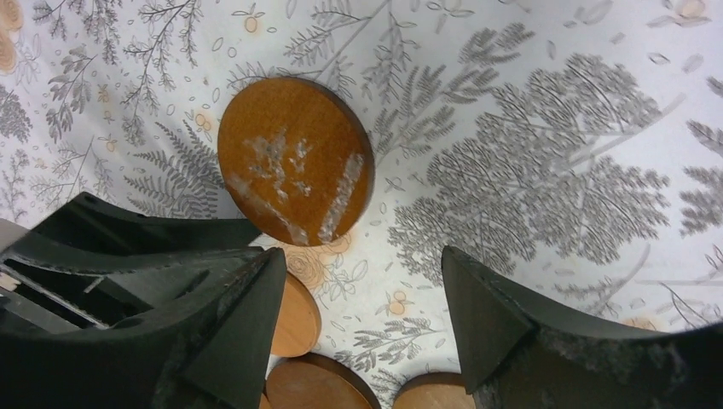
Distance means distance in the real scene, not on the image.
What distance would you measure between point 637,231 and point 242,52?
0.788ft

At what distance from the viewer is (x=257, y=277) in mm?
110

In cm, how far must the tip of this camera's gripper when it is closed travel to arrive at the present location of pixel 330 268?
12.1

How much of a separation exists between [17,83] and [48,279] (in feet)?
0.81

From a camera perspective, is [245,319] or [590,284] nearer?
[245,319]

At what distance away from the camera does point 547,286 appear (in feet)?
0.69

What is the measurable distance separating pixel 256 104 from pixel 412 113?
0.309 ft

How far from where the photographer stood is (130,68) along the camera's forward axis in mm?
262

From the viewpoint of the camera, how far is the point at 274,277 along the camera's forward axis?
0.13 meters

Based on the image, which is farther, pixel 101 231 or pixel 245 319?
pixel 101 231

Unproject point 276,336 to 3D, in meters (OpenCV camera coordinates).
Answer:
(-0.073, 0.107, 0.305)

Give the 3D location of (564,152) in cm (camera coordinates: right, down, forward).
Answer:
(9.9, -2.8, 18.1)

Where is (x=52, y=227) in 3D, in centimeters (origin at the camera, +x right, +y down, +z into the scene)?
(-18.4, 1.1, 21.5)

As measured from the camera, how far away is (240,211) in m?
0.28

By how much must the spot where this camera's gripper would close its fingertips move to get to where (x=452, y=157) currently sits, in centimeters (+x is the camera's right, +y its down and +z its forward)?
(4.9, -4.7, 5.3)

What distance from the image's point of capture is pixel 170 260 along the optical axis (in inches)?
8.02

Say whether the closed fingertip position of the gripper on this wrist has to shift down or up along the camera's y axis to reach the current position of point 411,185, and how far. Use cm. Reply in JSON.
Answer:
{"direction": "up", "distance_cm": 3.2}

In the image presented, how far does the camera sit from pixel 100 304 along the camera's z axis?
0.19 meters

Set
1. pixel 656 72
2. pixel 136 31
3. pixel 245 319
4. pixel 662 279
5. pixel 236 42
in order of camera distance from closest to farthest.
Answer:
pixel 245 319
pixel 656 72
pixel 662 279
pixel 236 42
pixel 136 31

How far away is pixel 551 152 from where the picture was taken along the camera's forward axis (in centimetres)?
18.3

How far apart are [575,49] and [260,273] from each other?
0.537 feet

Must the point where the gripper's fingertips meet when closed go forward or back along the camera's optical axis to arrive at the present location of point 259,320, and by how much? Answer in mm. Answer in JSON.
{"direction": "back", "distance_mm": 36}

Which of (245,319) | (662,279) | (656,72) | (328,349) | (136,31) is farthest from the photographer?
(328,349)

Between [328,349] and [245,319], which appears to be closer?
[245,319]

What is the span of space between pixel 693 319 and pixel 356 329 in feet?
0.66

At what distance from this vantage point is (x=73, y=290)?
18.2cm

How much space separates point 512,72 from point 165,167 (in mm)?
255
